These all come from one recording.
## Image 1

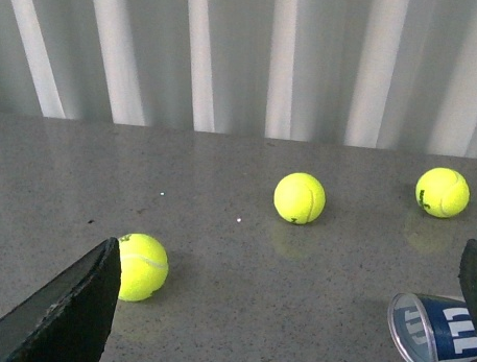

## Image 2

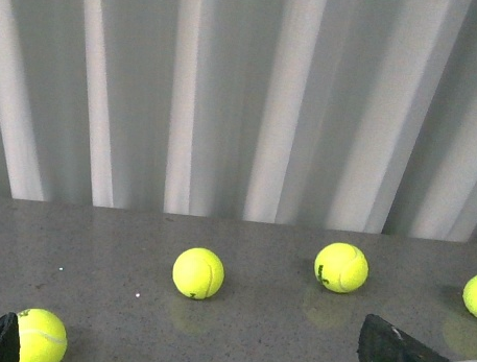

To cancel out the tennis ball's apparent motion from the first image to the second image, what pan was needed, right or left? Left
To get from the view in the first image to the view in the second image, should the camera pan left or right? Right
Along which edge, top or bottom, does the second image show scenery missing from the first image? Top
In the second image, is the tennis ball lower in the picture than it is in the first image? Yes
